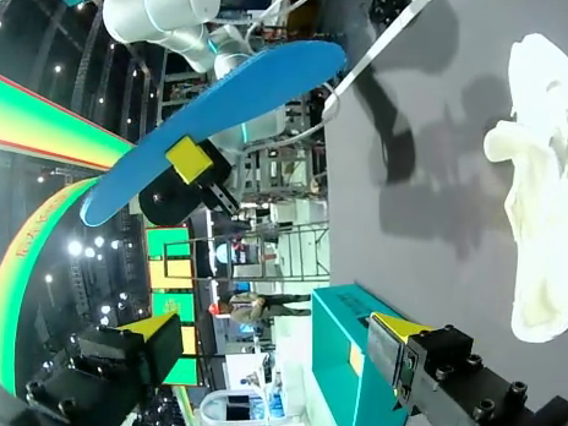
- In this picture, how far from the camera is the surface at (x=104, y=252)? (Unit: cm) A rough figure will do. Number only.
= 462
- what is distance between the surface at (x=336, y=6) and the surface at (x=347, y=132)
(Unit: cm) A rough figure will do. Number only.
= 257
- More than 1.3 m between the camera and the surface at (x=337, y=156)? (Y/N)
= N
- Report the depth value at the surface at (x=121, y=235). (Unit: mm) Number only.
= 5254
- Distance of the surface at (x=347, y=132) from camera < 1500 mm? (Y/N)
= Y
